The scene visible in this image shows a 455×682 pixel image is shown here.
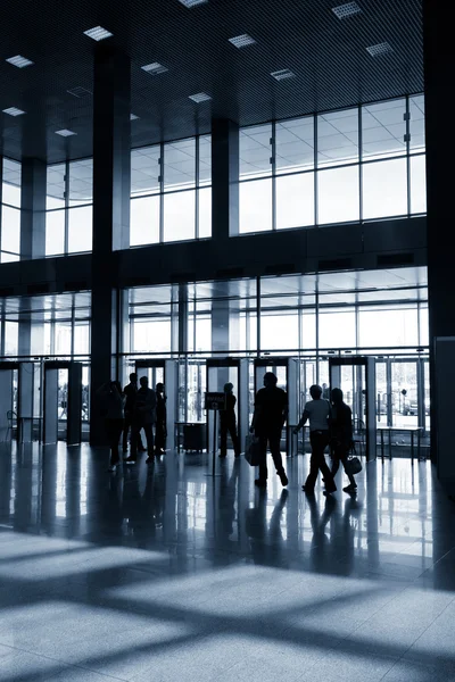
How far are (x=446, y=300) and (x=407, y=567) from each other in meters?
5.95

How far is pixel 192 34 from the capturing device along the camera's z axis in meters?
14.1

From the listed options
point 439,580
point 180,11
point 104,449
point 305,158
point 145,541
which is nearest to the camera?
point 439,580

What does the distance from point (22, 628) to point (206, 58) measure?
13804 mm

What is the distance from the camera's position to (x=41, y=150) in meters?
21.2

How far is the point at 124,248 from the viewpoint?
1655 cm

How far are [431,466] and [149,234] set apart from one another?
11.2 meters

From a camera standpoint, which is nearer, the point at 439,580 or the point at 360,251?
the point at 439,580

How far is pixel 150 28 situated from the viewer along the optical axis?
14.0 metres

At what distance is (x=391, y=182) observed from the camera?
1723 centimetres

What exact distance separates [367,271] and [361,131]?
539 cm

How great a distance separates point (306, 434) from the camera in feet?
62.0

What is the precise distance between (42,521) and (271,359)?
8.66 meters

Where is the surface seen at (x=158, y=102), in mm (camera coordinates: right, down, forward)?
(-1843, -6380, 17672)

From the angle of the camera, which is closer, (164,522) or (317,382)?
(164,522)

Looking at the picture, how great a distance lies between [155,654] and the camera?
3.95 metres

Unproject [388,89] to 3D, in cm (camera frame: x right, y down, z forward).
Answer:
(413, -647, 1694)

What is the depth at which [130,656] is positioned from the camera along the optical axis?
3914 millimetres

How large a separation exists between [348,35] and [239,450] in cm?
954

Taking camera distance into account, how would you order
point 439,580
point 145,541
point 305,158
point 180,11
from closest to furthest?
1. point 439,580
2. point 145,541
3. point 180,11
4. point 305,158

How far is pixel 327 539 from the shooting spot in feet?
22.7

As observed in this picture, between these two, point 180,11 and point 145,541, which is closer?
point 145,541

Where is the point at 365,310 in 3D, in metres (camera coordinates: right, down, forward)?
(4.08, -0.89, 19.48)
